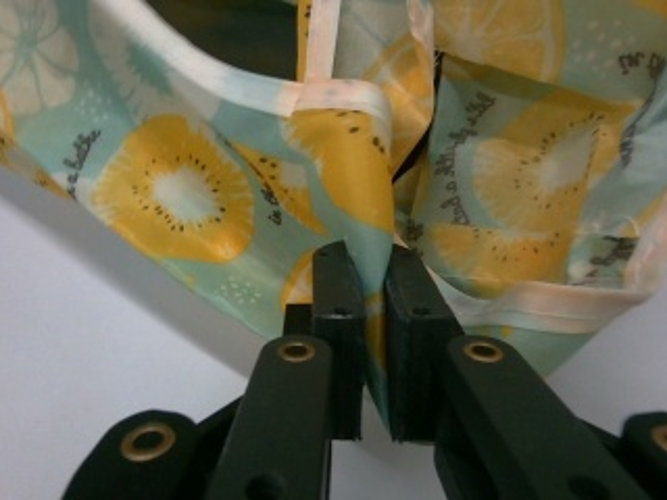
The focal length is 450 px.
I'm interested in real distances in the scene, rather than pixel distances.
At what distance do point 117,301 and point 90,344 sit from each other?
1.6 centimetres

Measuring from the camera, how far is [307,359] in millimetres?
67

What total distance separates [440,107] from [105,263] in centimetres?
12.4

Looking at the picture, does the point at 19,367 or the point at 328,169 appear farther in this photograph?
the point at 19,367

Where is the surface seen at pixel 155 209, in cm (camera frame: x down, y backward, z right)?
(-1.1, -12.5, -5.0)

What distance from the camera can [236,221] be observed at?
0.118 m

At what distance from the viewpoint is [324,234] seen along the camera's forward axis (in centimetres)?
10.5

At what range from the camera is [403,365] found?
7.7 cm

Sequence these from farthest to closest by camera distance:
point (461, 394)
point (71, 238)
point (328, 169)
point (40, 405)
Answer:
1. point (71, 238)
2. point (40, 405)
3. point (328, 169)
4. point (461, 394)

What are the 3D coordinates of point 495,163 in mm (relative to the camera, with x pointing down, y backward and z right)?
(-27, -143, 50)

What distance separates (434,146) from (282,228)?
0.200 feet

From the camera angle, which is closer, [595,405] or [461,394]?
[461,394]

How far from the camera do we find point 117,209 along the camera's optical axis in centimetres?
12.3

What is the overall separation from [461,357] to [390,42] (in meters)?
0.091

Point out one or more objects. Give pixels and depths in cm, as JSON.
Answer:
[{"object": "bag", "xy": [194, 196], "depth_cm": 12.7}]

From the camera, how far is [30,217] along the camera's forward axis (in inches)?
6.67

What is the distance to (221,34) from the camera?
13.9 centimetres

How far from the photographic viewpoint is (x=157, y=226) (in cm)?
12.1
